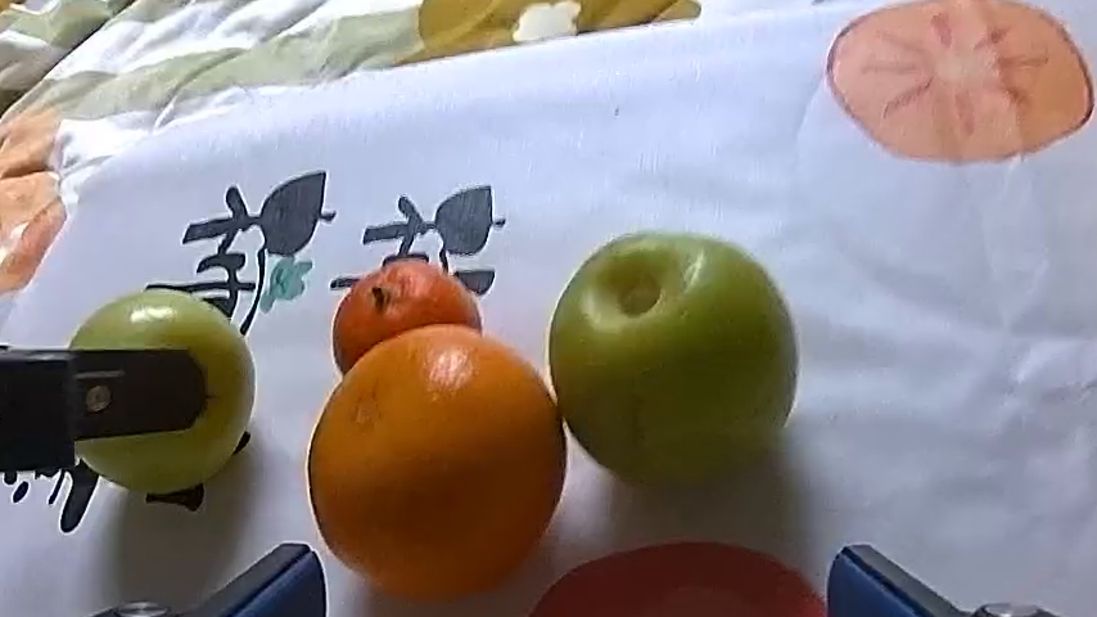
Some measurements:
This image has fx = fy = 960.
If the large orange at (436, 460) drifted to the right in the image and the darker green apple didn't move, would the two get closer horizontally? Yes.
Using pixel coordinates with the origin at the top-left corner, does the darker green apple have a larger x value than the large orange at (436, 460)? Yes.
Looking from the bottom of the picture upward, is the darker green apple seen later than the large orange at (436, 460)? Yes.
